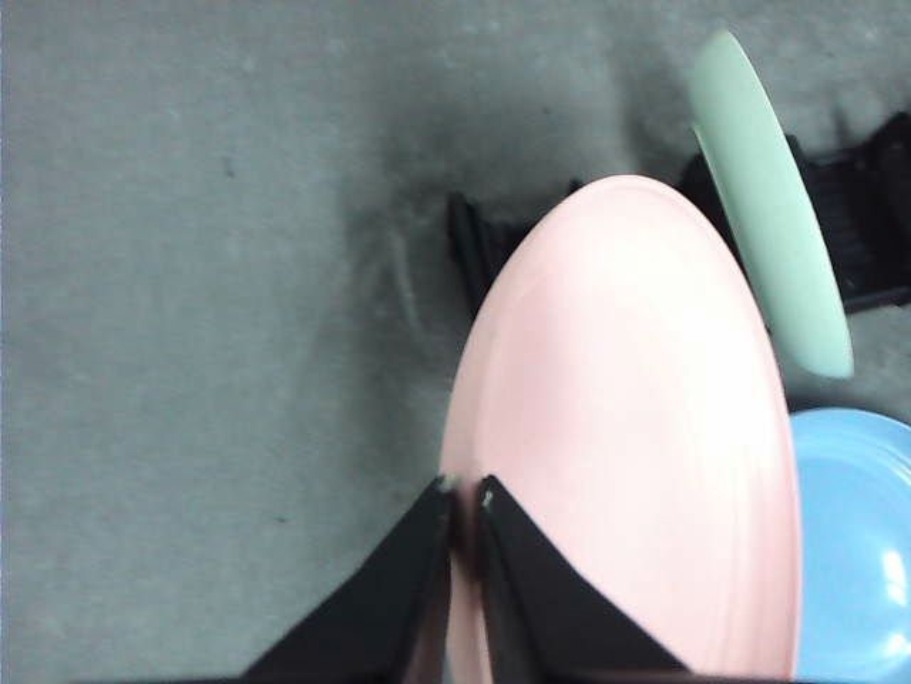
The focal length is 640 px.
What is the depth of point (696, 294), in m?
0.24
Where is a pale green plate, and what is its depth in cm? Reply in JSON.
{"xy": [770, 213], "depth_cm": 28.4}
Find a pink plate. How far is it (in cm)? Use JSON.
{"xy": [618, 395], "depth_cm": 21.7}
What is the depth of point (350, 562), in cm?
40.3
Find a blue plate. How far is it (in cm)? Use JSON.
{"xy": [851, 452], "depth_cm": 41.6}
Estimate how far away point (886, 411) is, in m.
0.43
